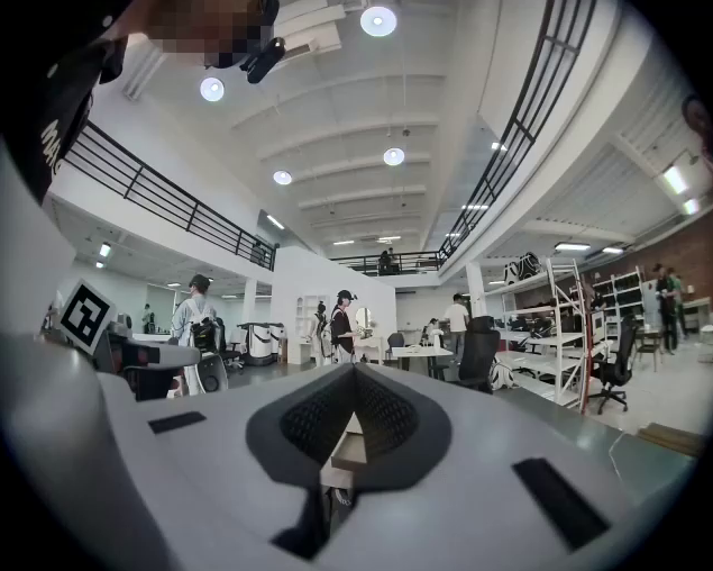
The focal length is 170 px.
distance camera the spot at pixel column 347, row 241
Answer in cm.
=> 865.6cm.
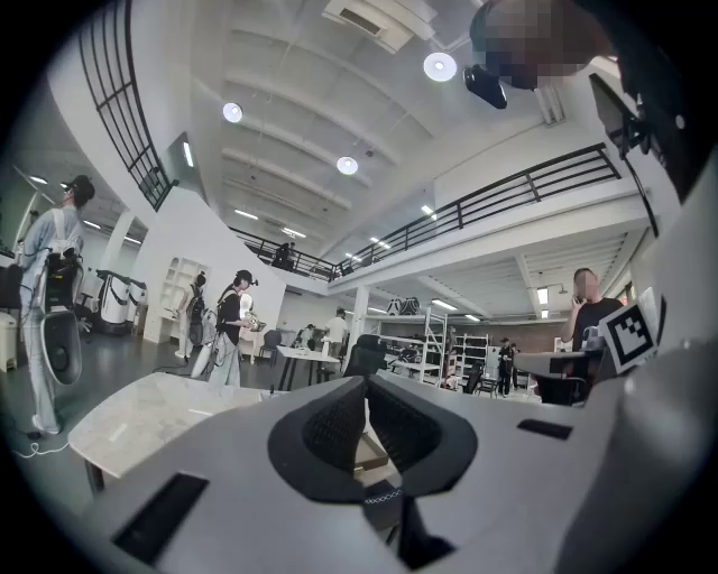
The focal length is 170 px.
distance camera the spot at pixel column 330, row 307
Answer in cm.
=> 682.3cm.
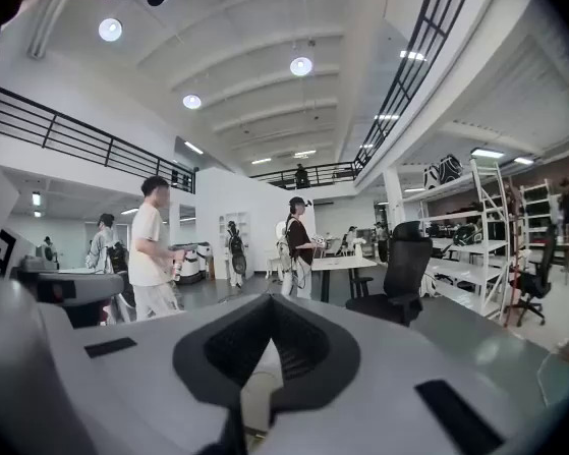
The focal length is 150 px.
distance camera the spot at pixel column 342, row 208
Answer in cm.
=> 576.1cm.
